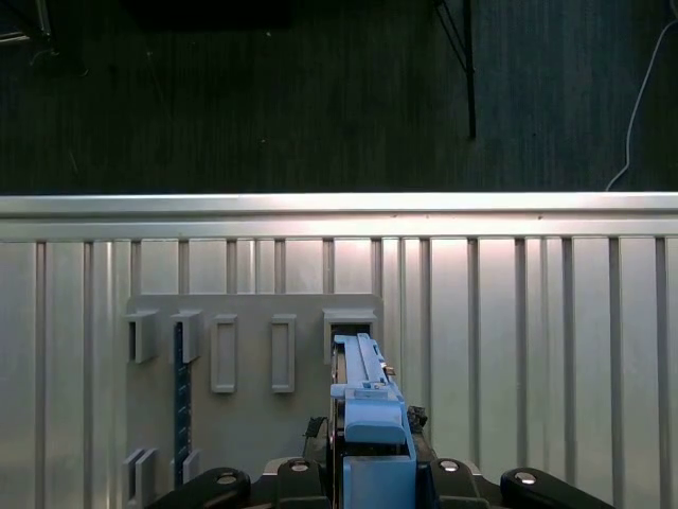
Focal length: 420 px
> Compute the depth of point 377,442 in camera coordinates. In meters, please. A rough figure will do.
0.12 m
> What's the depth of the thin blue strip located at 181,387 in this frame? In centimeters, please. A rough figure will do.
32 cm
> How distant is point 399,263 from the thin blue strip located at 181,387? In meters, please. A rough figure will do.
0.20 m
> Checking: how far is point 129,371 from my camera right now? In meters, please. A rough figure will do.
0.33 m
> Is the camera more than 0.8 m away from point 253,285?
no
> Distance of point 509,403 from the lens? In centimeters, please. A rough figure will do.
34 cm
